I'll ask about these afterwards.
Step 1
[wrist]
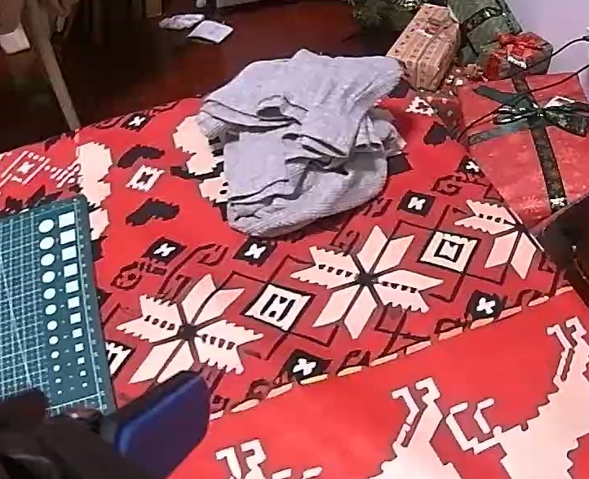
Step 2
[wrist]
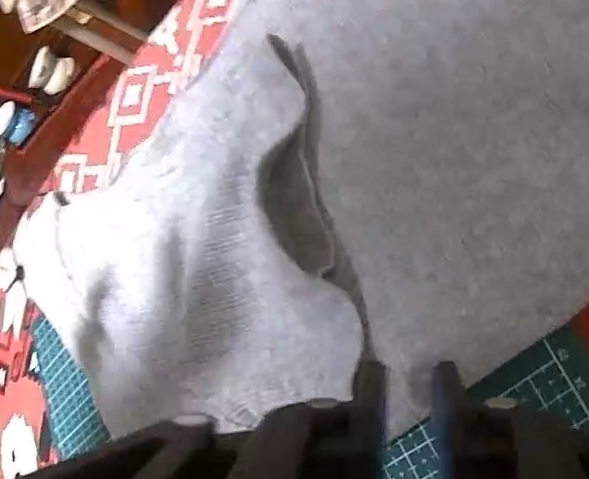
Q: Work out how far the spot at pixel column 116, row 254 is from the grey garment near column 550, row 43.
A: Approx. 23.2 centimeters.
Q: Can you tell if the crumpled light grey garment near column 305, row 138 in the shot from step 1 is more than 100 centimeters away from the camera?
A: No.
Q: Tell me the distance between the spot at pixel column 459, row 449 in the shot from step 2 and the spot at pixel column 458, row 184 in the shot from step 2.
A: Approx. 11.6 centimeters.
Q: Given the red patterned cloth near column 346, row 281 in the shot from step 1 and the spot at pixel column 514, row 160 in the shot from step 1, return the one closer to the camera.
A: The red patterned cloth near column 346, row 281 in the shot from step 1.
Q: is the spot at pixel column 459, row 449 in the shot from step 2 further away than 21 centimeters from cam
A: No.
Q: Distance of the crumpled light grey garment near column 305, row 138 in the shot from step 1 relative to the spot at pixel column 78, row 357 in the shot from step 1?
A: Approx. 23.9 centimeters.
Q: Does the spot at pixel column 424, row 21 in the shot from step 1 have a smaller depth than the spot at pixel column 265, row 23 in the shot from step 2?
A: No.
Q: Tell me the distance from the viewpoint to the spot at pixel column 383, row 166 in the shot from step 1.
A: Approx. 49.3 centimeters.
